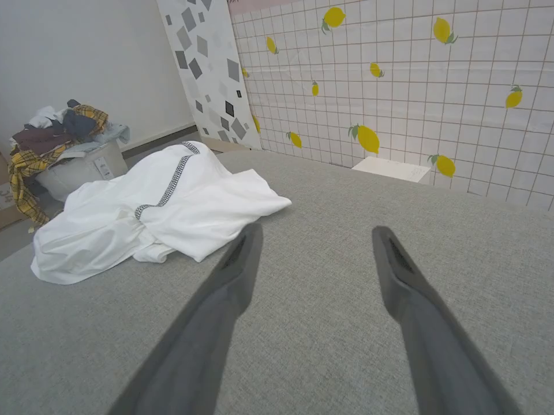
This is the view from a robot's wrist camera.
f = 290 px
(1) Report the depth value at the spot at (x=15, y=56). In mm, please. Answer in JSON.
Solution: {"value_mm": 1434}
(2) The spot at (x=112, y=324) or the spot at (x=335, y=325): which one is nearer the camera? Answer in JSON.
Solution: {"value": "spot at (x=335, y=325)"}
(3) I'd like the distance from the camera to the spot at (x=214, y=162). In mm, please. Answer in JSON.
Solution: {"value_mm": 387}
